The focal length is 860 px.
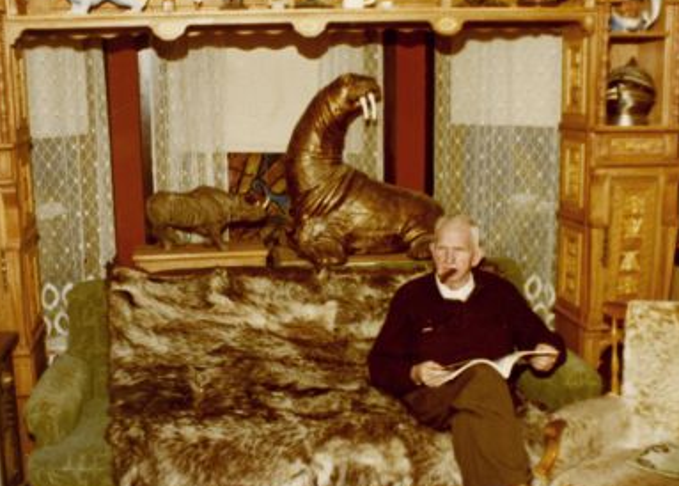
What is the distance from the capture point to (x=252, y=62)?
408cm

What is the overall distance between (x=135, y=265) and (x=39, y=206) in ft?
1.82

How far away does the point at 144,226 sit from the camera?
13.8 ft

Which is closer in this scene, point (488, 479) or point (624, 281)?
point (488, 479)

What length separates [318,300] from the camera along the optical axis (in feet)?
11.9

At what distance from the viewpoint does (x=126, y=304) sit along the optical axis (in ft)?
11.5

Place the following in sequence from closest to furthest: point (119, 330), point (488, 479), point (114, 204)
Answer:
point (488, 479), point (119, 330), point (114, 204)

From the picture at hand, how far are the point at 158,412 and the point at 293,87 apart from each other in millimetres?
1786

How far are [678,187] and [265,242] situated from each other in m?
1.90

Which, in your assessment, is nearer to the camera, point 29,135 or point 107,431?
point 107,431

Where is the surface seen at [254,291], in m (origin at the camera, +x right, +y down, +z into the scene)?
(-0.36, 0.21, 3.62)

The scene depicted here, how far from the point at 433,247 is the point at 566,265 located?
3.94ft

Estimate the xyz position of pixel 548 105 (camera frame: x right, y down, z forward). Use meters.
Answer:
(1.00, -0.66, 4.16)

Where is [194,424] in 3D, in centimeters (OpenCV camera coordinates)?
(-50, 62, 296)

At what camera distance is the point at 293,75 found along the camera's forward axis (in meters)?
4.11

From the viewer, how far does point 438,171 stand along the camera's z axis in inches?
171

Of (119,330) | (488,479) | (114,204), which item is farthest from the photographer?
(114,204)

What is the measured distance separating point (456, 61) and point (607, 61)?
0.72 meters

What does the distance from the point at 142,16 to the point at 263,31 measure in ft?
2.08

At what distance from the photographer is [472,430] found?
285 cm

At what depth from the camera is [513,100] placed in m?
4.19

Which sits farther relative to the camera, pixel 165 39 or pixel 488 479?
pixel 165 39

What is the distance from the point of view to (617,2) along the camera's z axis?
13.2 feet
